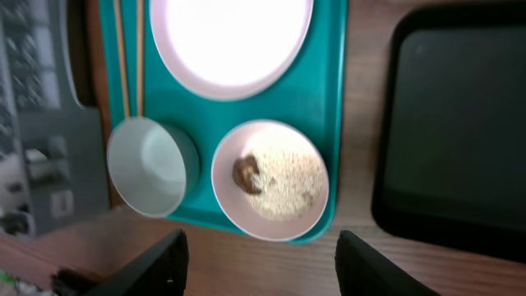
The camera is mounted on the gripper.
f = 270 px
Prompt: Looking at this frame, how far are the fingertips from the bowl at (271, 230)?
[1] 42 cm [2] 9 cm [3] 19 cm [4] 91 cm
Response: 3

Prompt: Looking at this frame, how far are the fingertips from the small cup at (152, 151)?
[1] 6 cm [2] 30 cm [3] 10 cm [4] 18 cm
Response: 2

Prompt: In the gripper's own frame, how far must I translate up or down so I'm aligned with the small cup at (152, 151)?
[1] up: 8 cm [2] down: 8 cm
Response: 2

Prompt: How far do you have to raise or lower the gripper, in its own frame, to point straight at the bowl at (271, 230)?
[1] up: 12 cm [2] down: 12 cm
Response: 2

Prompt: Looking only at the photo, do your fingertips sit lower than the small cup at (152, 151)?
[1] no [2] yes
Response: 2

